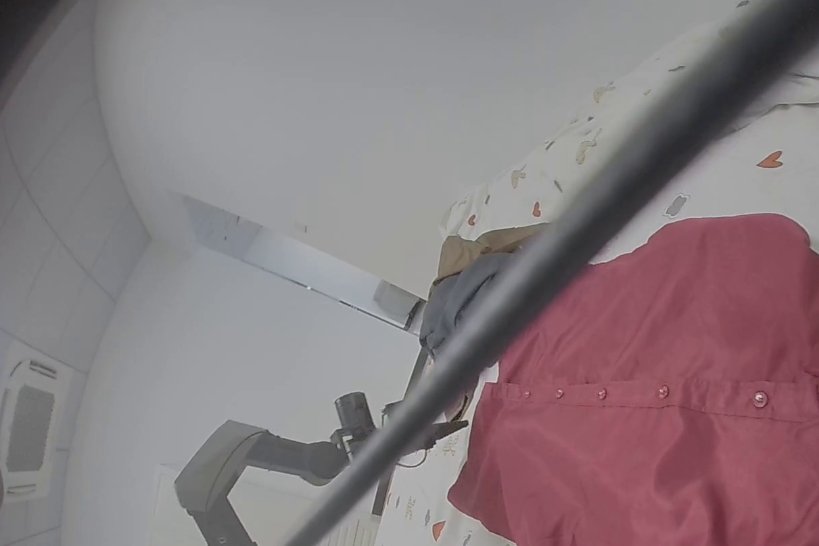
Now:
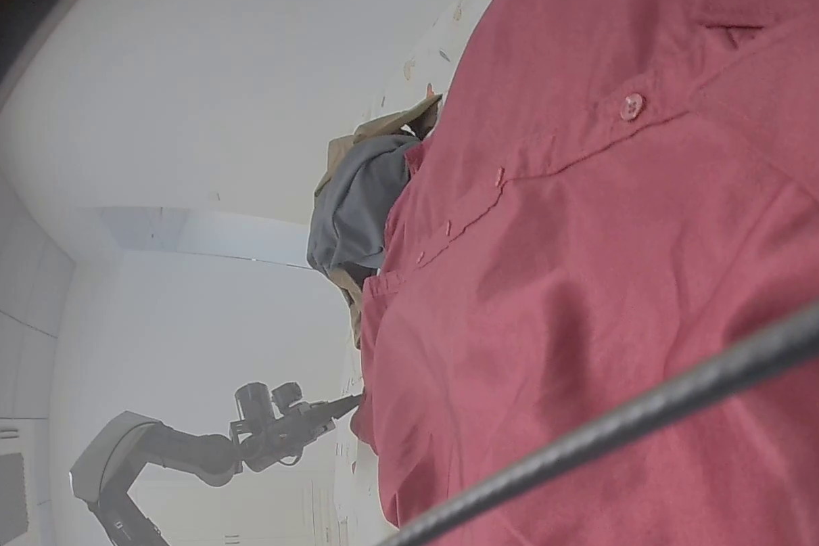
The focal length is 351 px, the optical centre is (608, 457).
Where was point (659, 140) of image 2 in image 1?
[772, 434]
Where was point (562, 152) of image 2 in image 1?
[713, 404]
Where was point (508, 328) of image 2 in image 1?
[679, 501]
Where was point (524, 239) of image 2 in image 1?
[686, 449]
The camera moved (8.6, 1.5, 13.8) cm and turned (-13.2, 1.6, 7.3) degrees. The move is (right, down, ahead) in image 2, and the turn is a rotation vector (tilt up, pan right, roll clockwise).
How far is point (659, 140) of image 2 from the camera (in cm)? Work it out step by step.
In image 1: (772, 434)
Lens distortion: too large to triangulate
Estimated depth ~ 8.5 cm
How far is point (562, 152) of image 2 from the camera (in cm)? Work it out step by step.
In image 1: (713, 404)
Lens distortion: too large to triangulate
Estimated depth ~ 12.0 cm
